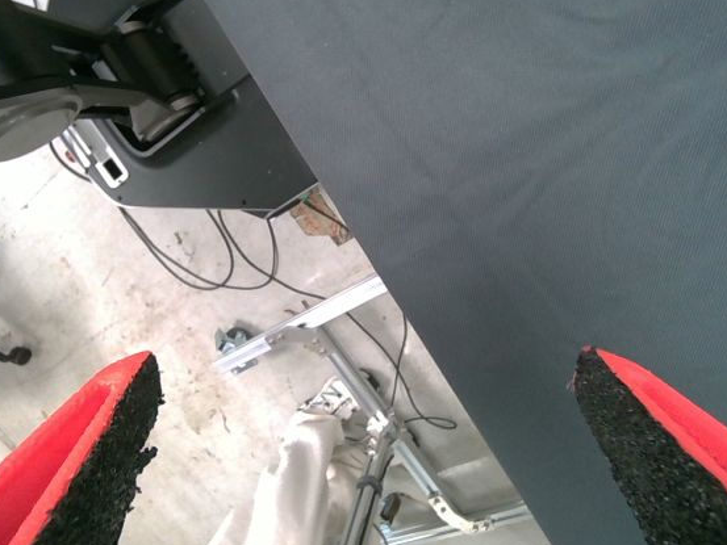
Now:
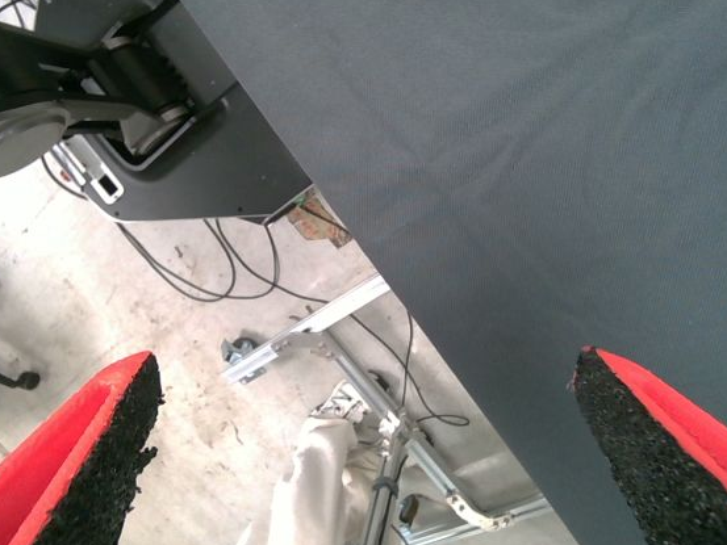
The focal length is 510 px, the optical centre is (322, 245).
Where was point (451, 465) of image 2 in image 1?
[435, 467]
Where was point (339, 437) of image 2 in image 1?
[326, 433]
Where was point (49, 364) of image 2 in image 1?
[41, 341]
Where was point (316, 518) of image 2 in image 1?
[298, 511]
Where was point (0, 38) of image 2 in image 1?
[16, 20]
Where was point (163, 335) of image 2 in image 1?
[157, 320]
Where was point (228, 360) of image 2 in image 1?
[220, 349]
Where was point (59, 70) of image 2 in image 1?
[71, 52]
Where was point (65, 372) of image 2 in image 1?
[56, 349]
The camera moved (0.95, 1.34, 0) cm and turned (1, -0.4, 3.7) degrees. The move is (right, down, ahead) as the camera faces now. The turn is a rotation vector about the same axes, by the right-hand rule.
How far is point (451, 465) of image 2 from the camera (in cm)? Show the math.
In image 1: (435, 467)
Lens distortion: small
Corrected for the turn = (435, 467) rotated by (-1, 0.4, -3.7) degrees = (454, 470)
Disparity in y = 470 − 465 = 5 px, too small to triangulate
Depth by eye ≈ 148.7 cm
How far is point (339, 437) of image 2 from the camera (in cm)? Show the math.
In image 1: (326, 433)
Lens distortion: small
Corrected for the turn = (326, 433) rotated by (-1, 0.4, -3.7) degrees = (342, 442)
Disparity in y = 442 − 437 = 5 px, too small to triangulate
Depth by eye ≈ 132.4 cm
